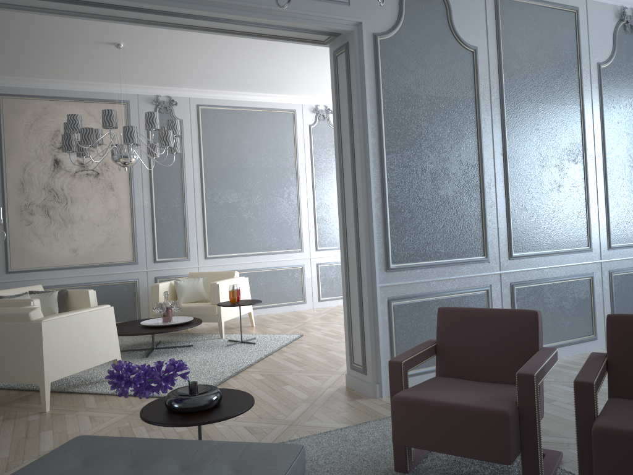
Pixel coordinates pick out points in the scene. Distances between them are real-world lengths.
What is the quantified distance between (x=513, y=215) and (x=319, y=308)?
3772mm

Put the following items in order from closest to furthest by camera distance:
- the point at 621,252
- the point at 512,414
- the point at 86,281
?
the point at 512,414, the point at 621,252, the point at 86,281

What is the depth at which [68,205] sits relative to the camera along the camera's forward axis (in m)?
5.86

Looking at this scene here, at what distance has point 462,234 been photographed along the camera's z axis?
3.57 meters

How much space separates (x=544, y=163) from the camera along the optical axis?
154 inches

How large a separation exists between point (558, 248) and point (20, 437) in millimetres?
3618

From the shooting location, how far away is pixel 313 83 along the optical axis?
6479 mm

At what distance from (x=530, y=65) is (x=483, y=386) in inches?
102

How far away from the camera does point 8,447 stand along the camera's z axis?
9.10 ft

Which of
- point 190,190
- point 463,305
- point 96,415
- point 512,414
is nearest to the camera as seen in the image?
point 512,414

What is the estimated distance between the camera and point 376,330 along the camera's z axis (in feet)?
10.7

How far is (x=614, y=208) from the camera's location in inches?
167

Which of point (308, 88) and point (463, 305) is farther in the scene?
point (308, 88)

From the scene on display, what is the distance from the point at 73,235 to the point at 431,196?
412cm

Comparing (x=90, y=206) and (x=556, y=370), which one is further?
(x=90, y=206)

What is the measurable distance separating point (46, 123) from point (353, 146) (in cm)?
400

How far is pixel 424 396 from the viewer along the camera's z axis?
6.80 feet

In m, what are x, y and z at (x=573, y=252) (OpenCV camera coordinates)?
(1.89, 0.18, 4.03)

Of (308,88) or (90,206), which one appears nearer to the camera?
(90,206)

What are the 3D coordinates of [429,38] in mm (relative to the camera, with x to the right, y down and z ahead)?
(724, -1207, 3498)

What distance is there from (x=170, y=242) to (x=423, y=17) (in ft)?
13.1

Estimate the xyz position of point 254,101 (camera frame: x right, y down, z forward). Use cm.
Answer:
(-77, -157, 684)

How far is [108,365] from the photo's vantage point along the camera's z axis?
14.6 feet
